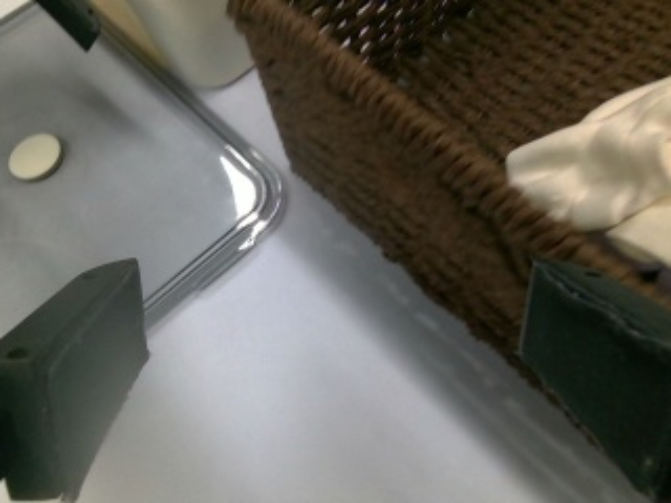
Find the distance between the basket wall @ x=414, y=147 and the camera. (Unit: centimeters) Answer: I'd estimate 13.4 centimeters.
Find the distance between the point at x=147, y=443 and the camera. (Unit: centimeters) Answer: I'd estimate 20.4 centimeters.
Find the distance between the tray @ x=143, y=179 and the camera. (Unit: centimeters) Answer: I'd estimate 26.7 centimeters.
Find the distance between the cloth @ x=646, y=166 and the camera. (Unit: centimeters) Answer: I'd estimate 19.7 centimeters.
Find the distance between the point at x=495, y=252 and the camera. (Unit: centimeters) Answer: I'd estimate 14.5 centimeters.
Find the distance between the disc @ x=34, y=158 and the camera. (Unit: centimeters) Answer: I'd estimate 27.5 centimeters.
